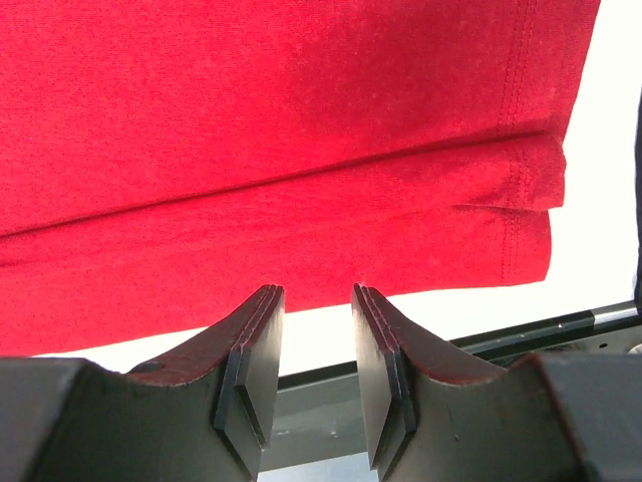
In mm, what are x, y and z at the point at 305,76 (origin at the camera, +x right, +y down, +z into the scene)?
(-6, -72, 175)

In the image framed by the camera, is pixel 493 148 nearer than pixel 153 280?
Yes

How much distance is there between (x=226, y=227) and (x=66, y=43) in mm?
109

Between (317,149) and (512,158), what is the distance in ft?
0.320

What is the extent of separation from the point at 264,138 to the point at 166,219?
74mm

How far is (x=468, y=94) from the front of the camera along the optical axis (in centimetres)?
18.2

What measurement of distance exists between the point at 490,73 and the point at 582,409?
18.0 cm

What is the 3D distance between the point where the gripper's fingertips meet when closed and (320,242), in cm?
8.3

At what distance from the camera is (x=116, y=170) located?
0.198 metres

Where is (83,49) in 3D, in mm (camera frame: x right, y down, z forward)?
(-99, -80, 164)

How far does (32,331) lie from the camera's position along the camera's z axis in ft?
0.874

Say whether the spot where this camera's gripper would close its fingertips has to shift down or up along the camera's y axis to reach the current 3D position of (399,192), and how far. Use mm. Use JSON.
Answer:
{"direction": "up", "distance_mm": 44}

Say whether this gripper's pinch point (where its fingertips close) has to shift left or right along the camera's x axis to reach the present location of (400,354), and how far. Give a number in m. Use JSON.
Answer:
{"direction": "right", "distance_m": 0.020}

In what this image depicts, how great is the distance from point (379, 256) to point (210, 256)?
101 mm

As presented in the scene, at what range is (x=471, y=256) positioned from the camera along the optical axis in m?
0.238

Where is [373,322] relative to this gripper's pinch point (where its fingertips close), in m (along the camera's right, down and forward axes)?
(0.017, 0.003, -0.046)

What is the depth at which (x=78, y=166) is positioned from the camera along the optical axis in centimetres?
19.6

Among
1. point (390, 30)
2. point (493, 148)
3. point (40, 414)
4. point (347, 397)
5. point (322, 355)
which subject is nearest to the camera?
point (40, 414)

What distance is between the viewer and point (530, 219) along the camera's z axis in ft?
0.726

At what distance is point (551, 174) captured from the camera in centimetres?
20.0

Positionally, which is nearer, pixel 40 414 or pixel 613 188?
pixel 40 414

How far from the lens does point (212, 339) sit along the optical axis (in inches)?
3.50

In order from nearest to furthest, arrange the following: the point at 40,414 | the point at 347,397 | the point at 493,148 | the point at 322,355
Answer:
the point at 40,414, the point at 493,148, the point at 322,355, the point at 347,397

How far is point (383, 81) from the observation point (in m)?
0.177

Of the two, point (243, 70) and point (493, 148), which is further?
point (493, 148)

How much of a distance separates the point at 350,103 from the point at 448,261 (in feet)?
0.380

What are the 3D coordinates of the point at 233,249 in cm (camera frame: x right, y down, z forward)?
(-5.0, 0.6, 23.1)
